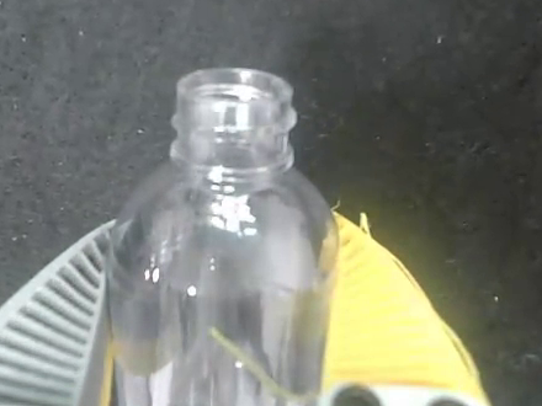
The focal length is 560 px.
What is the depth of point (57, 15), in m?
0.129
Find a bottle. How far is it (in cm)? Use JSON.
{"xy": [222, 268], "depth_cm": 9.7}
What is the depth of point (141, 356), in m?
0.100
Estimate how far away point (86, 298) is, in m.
0.102
